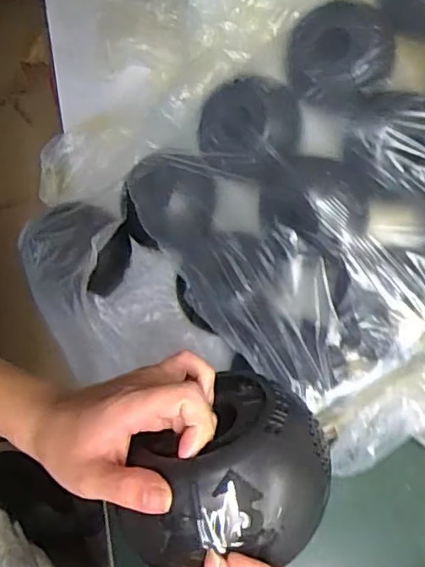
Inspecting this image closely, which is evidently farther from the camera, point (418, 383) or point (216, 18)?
point (216, 18)

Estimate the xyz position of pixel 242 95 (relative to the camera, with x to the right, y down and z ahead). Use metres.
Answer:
(0.035, -0.219, 0.652)

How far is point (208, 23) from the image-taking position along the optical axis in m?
0.750

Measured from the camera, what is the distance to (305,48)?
64.0 cm

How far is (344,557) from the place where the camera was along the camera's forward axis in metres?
0.641

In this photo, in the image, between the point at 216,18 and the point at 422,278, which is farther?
the point at 216,18

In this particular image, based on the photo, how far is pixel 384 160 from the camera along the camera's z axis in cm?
59.0

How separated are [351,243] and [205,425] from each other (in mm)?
326

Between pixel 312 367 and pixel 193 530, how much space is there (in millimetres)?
314

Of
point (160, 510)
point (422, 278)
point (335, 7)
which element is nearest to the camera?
point (160, 510)

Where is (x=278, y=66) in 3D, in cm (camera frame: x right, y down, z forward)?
(8.0, -26.1, 66.6)

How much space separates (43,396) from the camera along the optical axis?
1.222 feet

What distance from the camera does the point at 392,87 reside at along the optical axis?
1.970 ft

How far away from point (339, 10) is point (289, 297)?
335 millimetres

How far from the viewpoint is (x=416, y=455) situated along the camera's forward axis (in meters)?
0.645

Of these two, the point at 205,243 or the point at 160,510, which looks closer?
the point at 160,510

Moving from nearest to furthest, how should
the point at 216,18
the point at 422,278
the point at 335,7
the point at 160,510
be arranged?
the point at 160,510, the point at 422,278, the point at 335,7, the point at 216,18

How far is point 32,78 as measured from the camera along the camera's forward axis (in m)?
1.986

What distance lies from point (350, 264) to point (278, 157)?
5.73 inches

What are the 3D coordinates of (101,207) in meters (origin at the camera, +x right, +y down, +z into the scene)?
(-0.138, -0.096, 0.719)

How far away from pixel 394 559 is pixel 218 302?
0.350m

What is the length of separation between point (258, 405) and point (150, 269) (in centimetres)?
45.0

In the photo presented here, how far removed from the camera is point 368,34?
2.014 feet
